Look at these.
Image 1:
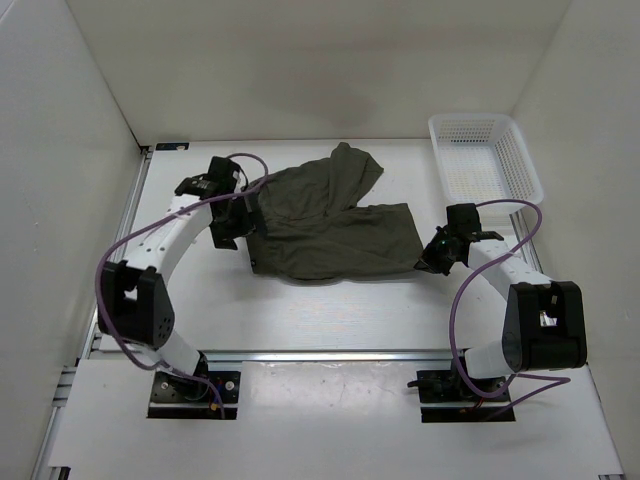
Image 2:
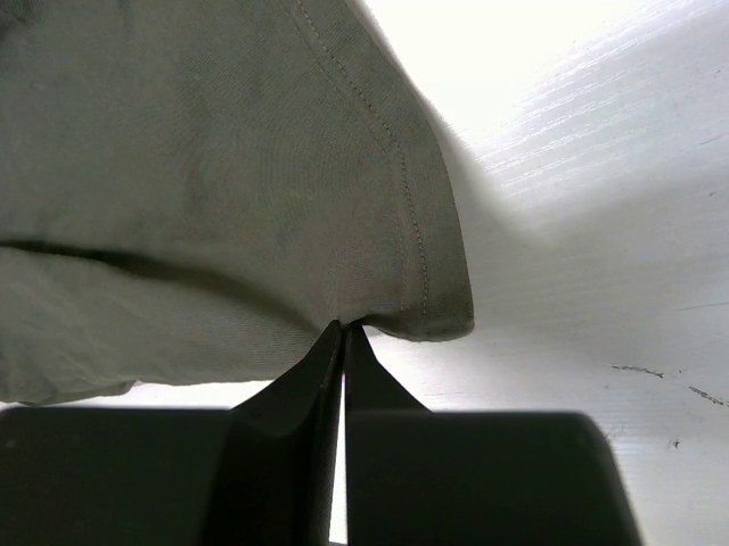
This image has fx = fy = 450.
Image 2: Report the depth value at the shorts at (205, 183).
The shorts at (205, 183) have a depth from the camera of 185 millimeters.

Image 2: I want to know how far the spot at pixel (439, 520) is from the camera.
The image puts the spot at pixel (439, 520) at a depth of 29 millimeters.

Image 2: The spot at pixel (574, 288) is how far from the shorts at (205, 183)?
In the real scene, the shorts at (205, 183) and the spot at pixel (574, 288) are separated by 147 millimeters, point to point.

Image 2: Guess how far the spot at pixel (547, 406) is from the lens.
The distance between the lens and the spot at pixel (547, 406) is 177 millimeters.

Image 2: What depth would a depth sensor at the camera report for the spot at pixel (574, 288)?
The depth at the spot at pixel (574, 288) is 146 millimeters.

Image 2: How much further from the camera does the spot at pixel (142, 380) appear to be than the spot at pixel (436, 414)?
The depth of the spot at pixel (142, 380) minus the depth of the spot at pixel (436, 414) comes out to 257 millimeters.

